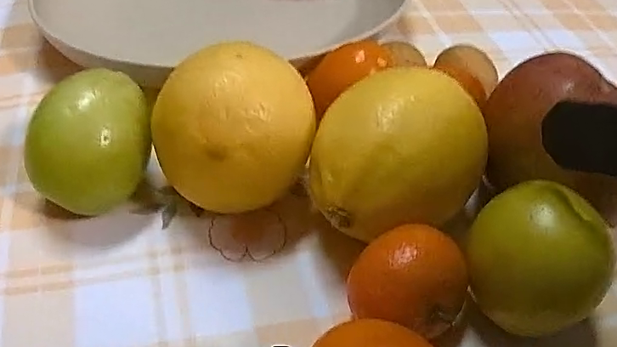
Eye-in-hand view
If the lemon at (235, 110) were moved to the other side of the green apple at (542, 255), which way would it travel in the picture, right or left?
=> right
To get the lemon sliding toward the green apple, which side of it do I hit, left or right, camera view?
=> left
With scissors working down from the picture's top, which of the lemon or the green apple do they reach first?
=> the lemon
